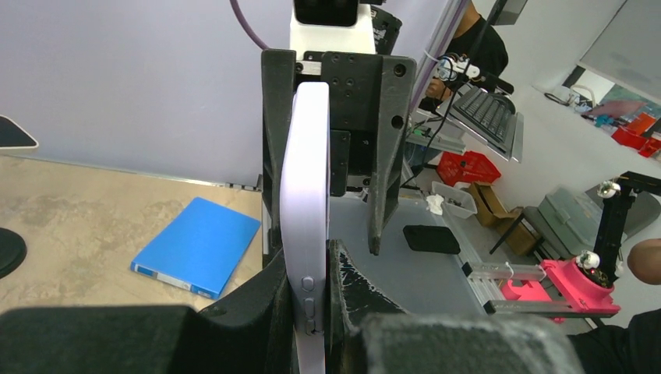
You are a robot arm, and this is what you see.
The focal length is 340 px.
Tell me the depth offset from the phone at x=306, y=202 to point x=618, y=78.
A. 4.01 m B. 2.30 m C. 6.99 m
B. 2.30 m
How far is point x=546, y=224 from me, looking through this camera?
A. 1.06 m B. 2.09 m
B. 2.09 m
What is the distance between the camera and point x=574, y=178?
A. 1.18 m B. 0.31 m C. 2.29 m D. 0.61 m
C. 2.29 m
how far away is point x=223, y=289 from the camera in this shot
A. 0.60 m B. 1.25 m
A. 0.60 m
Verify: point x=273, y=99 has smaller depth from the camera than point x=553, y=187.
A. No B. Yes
B. Yes
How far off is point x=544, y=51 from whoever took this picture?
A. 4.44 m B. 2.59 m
B. 2.59 m
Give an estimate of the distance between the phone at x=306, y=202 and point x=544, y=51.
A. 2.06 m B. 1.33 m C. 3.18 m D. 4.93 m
C. 3.18 m
